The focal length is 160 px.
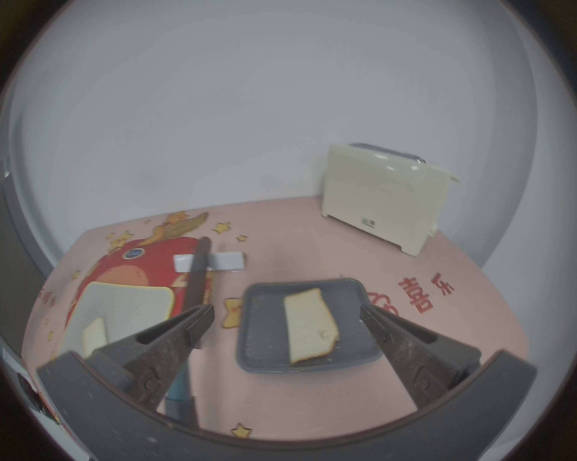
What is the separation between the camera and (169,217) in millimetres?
378

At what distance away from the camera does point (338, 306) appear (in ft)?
0.608

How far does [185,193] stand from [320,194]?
392 mm

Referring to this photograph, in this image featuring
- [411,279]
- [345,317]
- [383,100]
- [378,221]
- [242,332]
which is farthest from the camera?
[383,100]

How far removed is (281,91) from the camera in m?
0.280

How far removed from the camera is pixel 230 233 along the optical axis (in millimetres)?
318

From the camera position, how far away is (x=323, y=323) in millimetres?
151

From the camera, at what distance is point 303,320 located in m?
0.160

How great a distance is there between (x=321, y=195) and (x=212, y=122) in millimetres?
353

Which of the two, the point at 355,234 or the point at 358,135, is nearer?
the point at 355,234

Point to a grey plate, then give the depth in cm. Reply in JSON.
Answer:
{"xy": [257, 336], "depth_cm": 15.7}

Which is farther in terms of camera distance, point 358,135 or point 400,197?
point 358,135

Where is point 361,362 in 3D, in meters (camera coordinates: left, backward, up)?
(-0.075, -0.120, -0.136)

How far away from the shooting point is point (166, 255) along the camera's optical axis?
0.851ft

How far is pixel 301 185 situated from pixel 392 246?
0.920ft

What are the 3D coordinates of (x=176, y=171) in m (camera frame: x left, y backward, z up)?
(0.294, -0.339, 0.154)

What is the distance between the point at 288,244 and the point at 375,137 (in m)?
0.393

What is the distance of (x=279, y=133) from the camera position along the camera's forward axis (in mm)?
338
